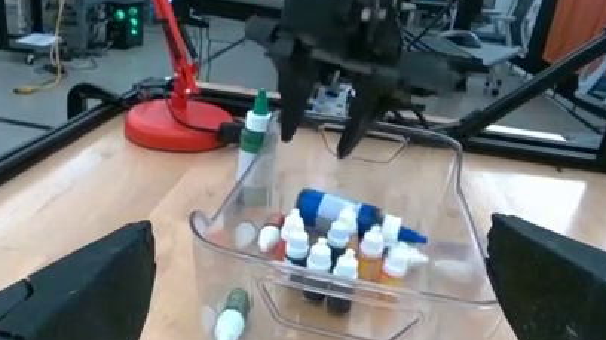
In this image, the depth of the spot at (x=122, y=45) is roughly 387 centimeters.
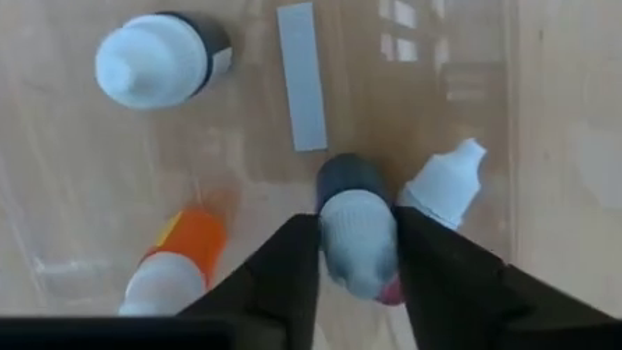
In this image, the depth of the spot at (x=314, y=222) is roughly 10 centimeters.
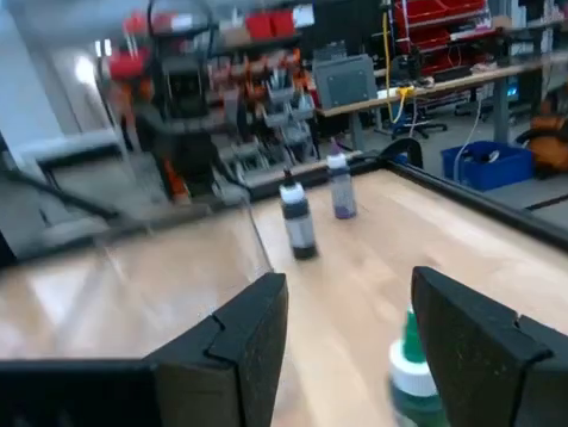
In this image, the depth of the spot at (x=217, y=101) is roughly 53 centimeters.
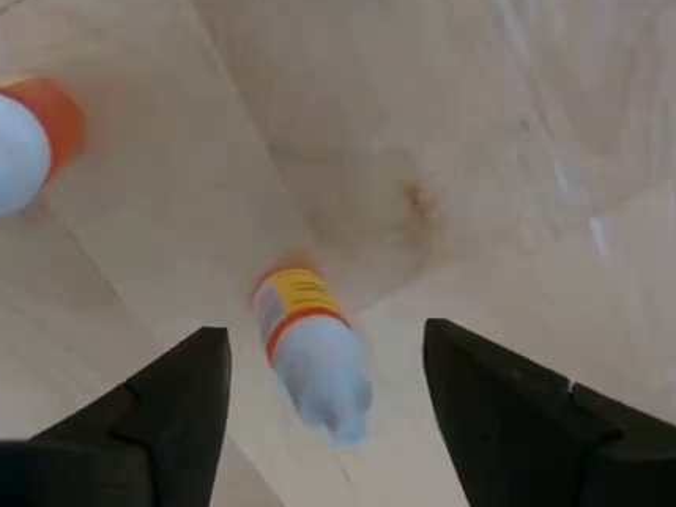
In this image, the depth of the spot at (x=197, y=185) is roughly 11 centimeters.
